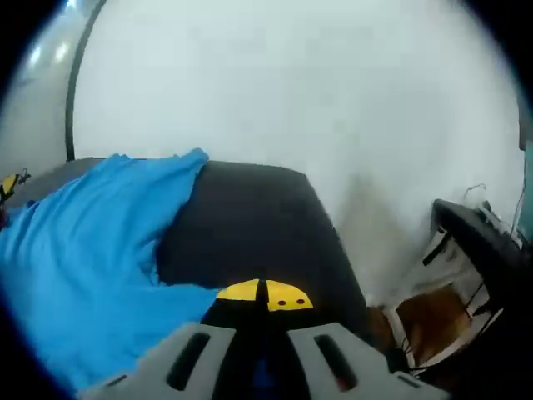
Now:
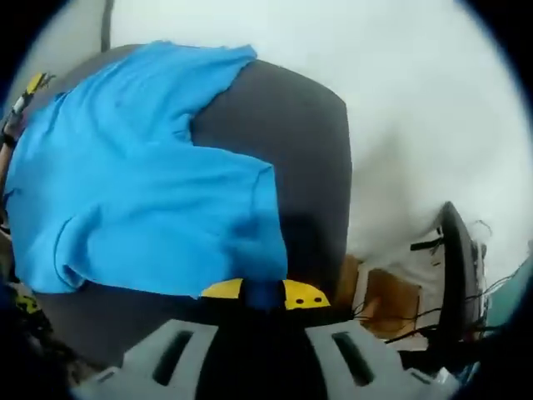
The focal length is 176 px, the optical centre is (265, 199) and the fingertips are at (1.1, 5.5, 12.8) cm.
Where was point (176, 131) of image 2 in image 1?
[143, 261]
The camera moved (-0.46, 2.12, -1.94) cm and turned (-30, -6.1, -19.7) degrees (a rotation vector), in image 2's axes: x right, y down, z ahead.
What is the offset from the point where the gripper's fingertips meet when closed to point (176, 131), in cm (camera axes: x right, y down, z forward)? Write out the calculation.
In image 1: (143, 261)
Lens distortion: too large to triangulate
Estimated depth ≈ 15.7 cm
Right of the camera ≈ -9.1 cm
Down from the camera ≈ -7.1 cm
From the fingertips = (right, down, depth) − fingertips = (-9.1, -7.1, 15.7) − (1.1, 5.5, 12.8) = (-10.2, -12.6, 2.9) cm
Would the fingertips close on that exact spot? no
